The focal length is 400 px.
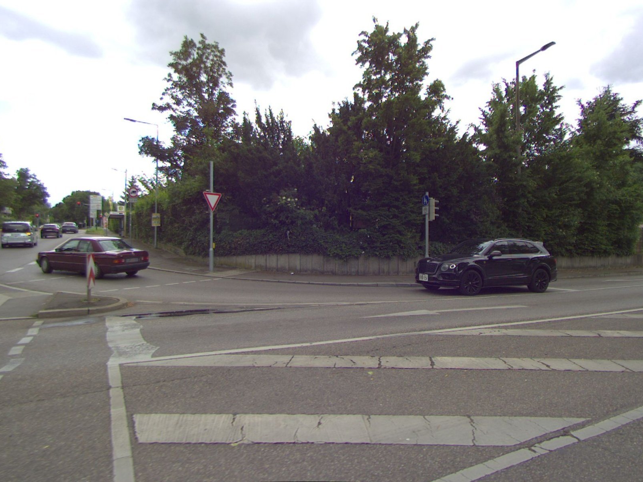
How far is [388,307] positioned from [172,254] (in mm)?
14193

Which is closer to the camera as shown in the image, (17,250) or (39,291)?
(39,291)

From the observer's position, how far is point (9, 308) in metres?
7.52

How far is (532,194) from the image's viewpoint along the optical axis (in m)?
21.7

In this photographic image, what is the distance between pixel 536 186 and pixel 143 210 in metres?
27.5

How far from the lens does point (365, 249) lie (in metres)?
16.8

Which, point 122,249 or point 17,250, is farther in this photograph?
point 17,250

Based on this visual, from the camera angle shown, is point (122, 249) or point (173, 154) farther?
point (173, 154)

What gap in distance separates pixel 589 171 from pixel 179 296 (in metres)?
23.8

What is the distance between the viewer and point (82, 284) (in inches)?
415

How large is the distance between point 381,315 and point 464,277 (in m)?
5.44

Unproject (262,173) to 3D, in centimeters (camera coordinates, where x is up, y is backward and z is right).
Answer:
(276, -1682, -255)

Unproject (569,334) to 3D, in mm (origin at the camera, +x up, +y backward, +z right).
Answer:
(-1420, -6349, 3904)

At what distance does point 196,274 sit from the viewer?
1363cm

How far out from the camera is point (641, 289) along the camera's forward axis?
1324 cm

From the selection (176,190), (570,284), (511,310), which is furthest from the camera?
(176,190)

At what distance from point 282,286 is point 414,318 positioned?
513 cm

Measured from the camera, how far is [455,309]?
8518mm

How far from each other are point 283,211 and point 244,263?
2.74 meters

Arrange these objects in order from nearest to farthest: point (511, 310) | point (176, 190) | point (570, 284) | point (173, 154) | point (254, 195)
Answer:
point (511, 310), point (570, 284), point (254, 195), point (176, 190), point (173, 154)

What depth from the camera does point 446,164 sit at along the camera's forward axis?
1899 centimetres

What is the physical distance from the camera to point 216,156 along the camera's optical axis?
17.5 metres

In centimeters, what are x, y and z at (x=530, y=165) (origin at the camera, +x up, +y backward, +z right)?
(400, -2227, 1154)
